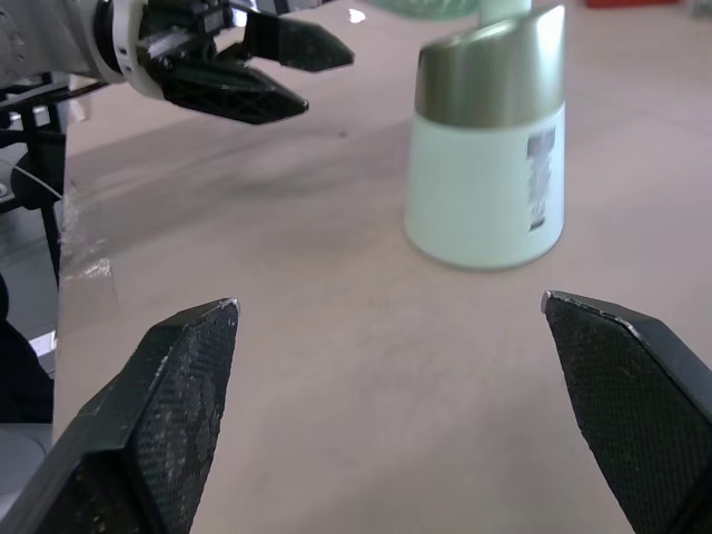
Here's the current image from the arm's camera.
**Question:** Along the viewing direction, how far away is the point at column 580, row 423?
**Answer:** approx. 87 millimetres

**Question:** Identify the one closer to the camera: the point at column 97, row 41 or the point at column 302, row 353.
**Answer:** the point at column 302, row 353

**Question:** The point at column 342, row 485 — depth?
**Answer:** approx. 147 millimetres

**Question:** Compute the depth of the point at column 131, row 218 in camera coordinates.
**Answer:** approx. 294 millimetres

**Question:** Could you estimate how far the point at column 681, row 484 is from the camera?
**Answer:** approx. 61 millimetres

**Question:** Determine whether the point at column 335, row 164 is located at a distance greater than 600 millimetres from the camera. Reply YES or NO.
**Answer:** NO

